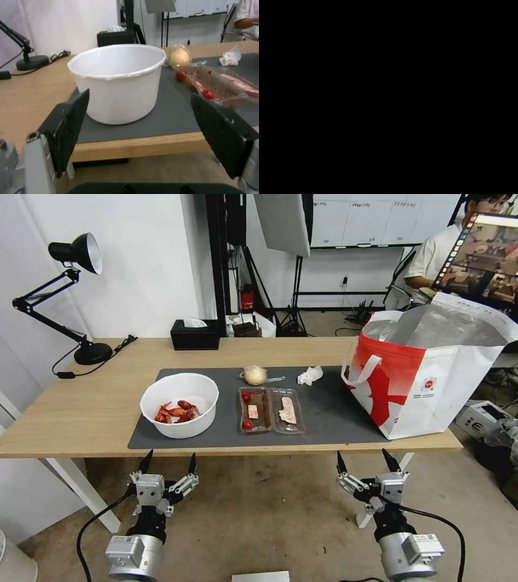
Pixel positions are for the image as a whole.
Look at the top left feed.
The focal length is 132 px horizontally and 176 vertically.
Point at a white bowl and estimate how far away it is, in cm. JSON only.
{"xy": [118, 80], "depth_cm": 23.6}
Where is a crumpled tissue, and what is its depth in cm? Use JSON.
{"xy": [231, 56], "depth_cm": 50.0}
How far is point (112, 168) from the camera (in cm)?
119.6
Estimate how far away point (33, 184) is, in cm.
5.6
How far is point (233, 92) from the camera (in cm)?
31.6
